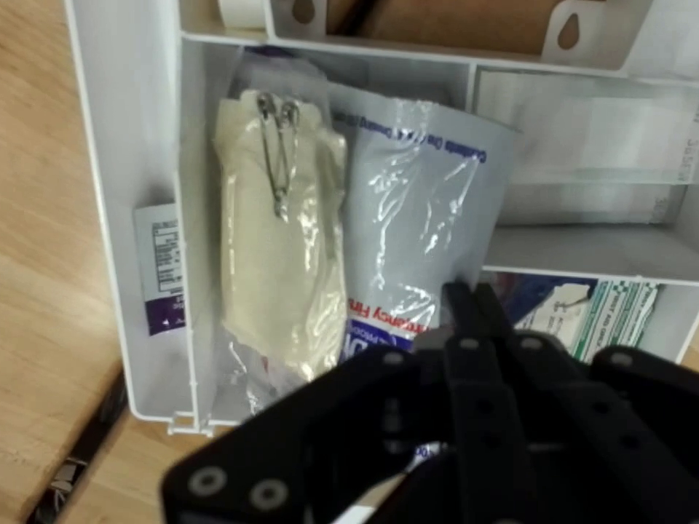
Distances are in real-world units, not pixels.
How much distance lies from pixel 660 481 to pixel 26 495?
0.362 meters

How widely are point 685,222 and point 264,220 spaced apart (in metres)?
0.163

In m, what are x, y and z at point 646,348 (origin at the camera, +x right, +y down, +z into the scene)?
(0.134, 0.039, 0.234)

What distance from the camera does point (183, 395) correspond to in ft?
0.803

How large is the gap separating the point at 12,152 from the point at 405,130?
6.58 inches

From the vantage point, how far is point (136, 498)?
1.070 feet

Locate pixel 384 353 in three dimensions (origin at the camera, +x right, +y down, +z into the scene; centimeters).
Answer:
(0.8, 2.0, 11.9)

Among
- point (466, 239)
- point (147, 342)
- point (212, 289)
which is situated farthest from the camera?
point (147, 342)

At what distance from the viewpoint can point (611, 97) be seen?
182mm

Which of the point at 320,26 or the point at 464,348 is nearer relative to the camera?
the point at 464,348

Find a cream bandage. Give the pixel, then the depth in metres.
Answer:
[282, 254], 0.185 metres

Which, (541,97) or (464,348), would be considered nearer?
(464,348)

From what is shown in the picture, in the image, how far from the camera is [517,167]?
0.192 m

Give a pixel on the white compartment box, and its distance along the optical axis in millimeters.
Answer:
(600, 252), 194 millimeters

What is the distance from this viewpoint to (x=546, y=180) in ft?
0.641

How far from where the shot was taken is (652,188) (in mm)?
207

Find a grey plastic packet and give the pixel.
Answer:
(411, 196)

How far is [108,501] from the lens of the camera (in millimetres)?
329

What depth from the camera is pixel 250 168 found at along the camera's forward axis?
0.180m

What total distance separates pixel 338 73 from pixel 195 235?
76 millimetres
